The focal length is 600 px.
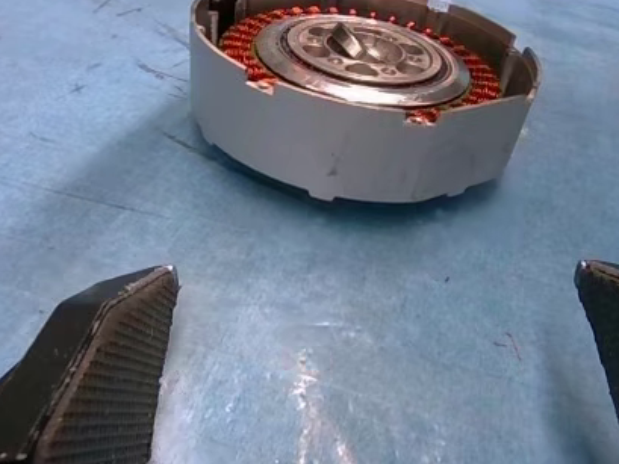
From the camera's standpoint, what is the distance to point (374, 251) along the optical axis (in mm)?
137

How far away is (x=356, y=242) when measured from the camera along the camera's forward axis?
0.139 metres

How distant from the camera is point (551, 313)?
0.422 ft

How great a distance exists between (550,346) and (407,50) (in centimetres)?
9.1

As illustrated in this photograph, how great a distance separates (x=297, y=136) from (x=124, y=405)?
68 millimetres

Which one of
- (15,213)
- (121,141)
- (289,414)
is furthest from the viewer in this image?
(121,141)

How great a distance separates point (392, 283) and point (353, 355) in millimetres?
23

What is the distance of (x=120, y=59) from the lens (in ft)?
0.653

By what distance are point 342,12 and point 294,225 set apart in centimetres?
9.1

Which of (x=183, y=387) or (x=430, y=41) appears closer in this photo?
(x=183, y=387)

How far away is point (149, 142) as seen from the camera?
0.161m

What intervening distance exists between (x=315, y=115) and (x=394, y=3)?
9.0 centimetres

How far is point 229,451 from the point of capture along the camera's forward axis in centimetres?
9.4

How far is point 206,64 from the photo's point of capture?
5.43 inches

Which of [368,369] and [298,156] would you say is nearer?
[368,369]

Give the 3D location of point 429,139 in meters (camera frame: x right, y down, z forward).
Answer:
(0.026, -0.020, 0.127)

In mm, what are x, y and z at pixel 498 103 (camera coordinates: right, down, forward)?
(43, -29, 133)

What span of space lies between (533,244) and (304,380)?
75mm

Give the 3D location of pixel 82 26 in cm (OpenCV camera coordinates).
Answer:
(-8.1, -7.4, 21.6)

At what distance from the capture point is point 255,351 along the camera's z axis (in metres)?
0.110

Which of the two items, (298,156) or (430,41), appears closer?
(298,156)

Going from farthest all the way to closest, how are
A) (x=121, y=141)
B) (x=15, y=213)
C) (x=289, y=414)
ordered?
1. (x=121, y=141)
2. (x=15, y=213)
3. (x=289, y=414)

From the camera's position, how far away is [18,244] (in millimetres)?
124
